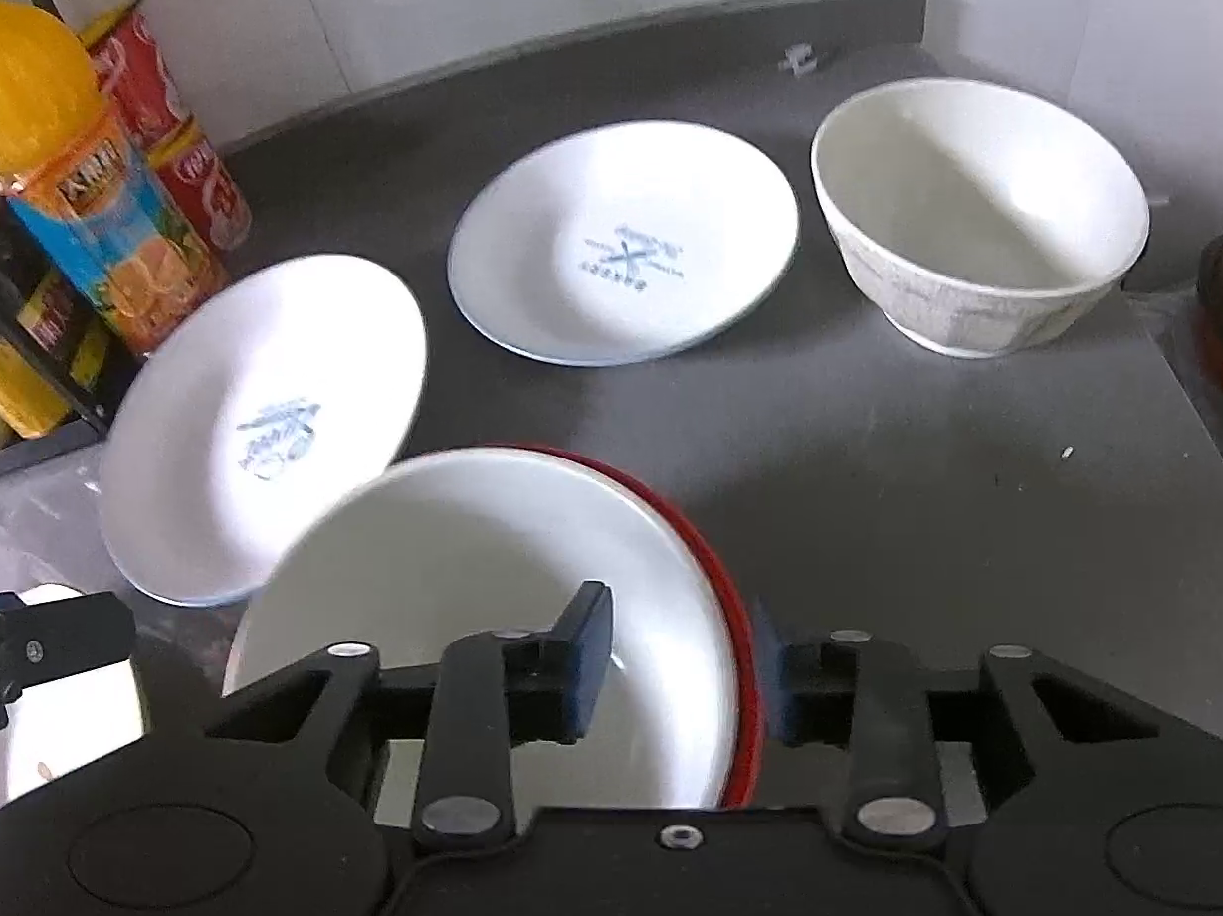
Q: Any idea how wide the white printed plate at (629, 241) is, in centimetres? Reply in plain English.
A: The breadth of the white printed plate at (629, 241) is about 18.1 centimetres.
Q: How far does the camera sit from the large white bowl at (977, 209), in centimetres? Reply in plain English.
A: The large white bowl at (977, 209) has a depth from the camera of 37.3 centimetres.
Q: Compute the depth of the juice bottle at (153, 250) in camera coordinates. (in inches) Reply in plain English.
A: The juice bottle at (153, 250) appears at a camera distance of 13.4 inches.
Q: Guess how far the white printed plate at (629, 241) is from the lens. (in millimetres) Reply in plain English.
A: From the viewpoint of this photo, the white printed plate at (629, 241) is 398 millimetres away.
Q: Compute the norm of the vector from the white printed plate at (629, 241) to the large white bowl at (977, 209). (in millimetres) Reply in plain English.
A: The distance of the white printed plate at (629, 241) from the large white bowl at (977, 209) is about 195 millimetres.
